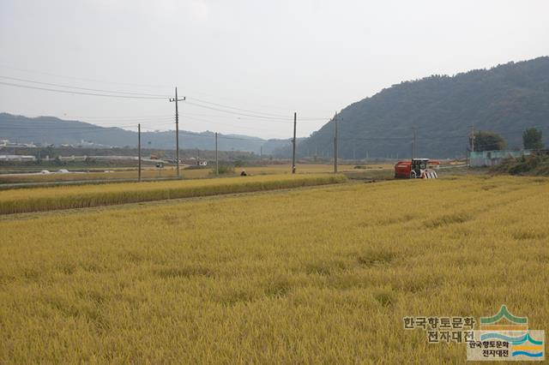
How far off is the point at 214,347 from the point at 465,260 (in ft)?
14.4

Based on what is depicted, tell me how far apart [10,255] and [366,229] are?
7.37 meters

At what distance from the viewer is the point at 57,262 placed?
21.7 ft

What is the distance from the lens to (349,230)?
9141mm

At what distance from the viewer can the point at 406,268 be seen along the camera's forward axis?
562cm

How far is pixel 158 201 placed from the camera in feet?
70.4

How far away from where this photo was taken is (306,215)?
41.3 ft

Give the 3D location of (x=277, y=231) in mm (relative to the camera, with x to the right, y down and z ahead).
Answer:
(72, 1176, 9281)

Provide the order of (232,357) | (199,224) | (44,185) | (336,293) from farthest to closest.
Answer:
1. (44,185)
2. (199,224)
3. (336,293)
4. (232,357)

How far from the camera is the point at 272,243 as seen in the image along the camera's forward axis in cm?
777

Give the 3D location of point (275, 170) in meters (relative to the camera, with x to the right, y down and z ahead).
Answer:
(0.19, -1.74, 58.34)

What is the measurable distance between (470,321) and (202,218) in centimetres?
954

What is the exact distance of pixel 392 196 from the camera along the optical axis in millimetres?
18594

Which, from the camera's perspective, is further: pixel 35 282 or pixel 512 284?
pixel 35 282

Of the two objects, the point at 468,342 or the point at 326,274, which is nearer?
the point at 468,342

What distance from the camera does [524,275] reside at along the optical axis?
513 centimetres

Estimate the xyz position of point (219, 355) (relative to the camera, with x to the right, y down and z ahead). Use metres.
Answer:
(-0.45, 1.41, 3.18)

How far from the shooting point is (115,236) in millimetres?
9109

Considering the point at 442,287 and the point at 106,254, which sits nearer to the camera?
the point at 442,287

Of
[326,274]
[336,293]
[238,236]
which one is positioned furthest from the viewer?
[238,236]

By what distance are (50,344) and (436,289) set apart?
13.4 feet

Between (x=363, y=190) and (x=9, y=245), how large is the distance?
19.3 meters

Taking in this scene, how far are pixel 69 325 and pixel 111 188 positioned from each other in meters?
20.9
